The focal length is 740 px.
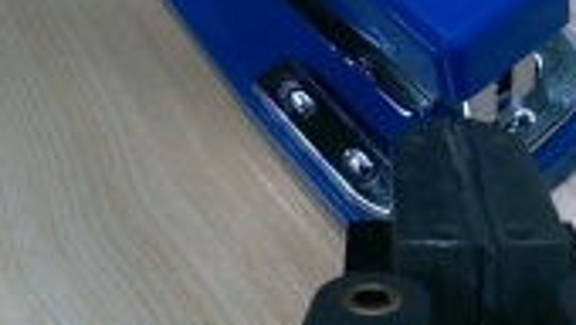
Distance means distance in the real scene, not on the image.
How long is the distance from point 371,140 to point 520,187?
62 mm

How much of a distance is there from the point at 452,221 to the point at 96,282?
0.335ft

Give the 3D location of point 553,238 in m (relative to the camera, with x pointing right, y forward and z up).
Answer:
(0.024, 0.064, -0.007)

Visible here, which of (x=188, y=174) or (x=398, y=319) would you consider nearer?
(x=398, y=319)

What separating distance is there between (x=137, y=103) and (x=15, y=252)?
40 mm

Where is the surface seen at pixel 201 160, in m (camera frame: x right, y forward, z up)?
(-0.018, 0.160, 0.001)

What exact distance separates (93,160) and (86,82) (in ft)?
0.070

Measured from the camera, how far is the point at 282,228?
0.487ft

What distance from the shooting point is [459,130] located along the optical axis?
8.8 centimetres

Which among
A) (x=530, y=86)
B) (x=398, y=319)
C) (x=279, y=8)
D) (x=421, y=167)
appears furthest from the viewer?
(x=279, y=8)

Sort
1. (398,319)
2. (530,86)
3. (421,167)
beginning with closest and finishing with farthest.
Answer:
(398,319), (421,167), (530,86)

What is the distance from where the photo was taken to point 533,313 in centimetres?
6.5

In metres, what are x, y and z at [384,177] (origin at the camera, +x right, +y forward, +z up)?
(0.018, 0.131, -0.003)

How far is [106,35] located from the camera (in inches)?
7.18

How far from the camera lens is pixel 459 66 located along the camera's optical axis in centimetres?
9.7

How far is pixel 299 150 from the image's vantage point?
143 millimetres

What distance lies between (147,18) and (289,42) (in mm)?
48

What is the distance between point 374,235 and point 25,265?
10.2 cm

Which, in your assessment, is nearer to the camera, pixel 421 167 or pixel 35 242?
pixel 421 167

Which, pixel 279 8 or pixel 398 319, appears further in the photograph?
pixel 279 8

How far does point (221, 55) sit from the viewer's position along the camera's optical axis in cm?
15.9

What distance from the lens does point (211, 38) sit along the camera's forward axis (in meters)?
0.162

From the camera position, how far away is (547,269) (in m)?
0.064
